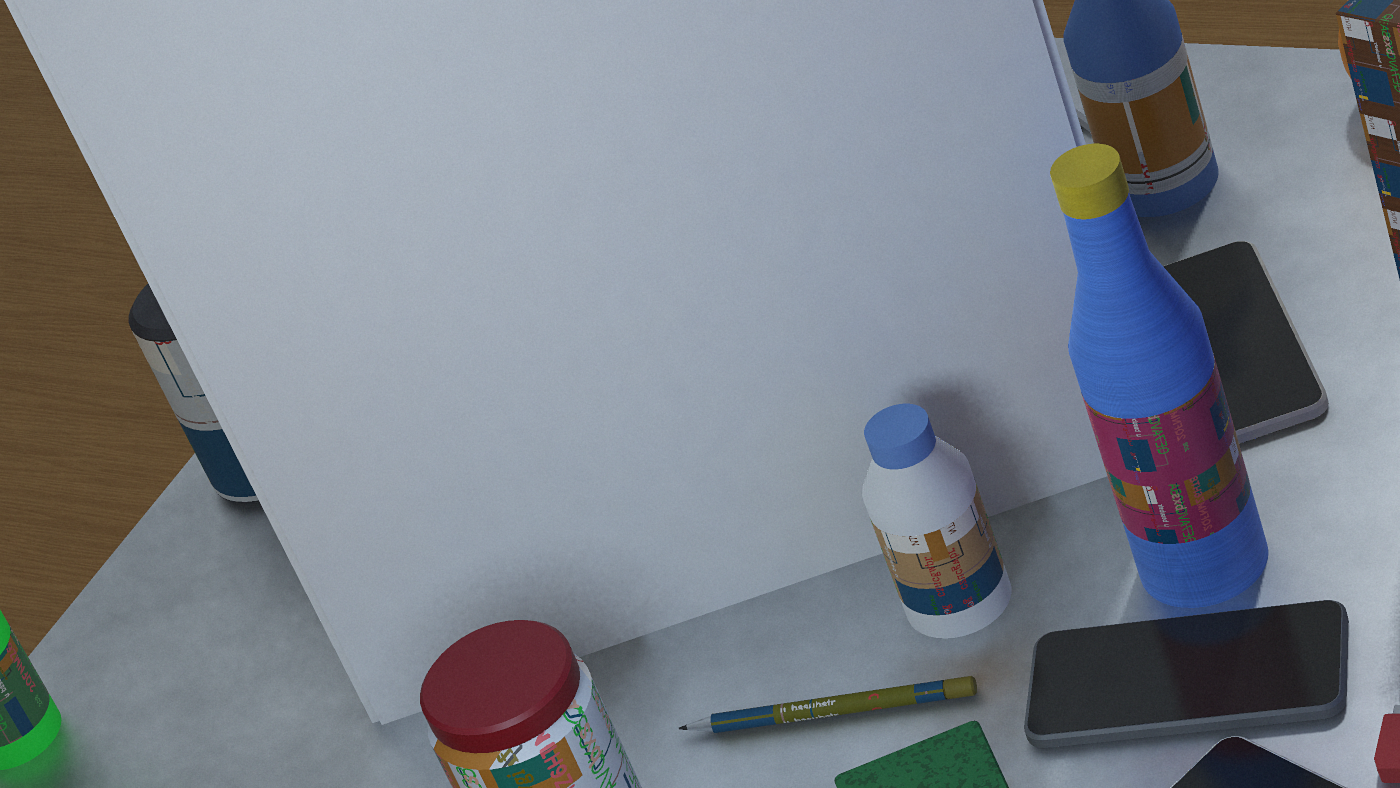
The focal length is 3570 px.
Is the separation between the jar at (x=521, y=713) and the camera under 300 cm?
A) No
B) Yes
B
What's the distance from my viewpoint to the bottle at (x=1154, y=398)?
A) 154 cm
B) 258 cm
A
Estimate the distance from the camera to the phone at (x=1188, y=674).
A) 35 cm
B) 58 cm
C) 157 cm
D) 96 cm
C
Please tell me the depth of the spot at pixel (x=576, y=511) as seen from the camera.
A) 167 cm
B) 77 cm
A
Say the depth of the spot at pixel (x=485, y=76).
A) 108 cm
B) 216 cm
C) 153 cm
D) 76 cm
C
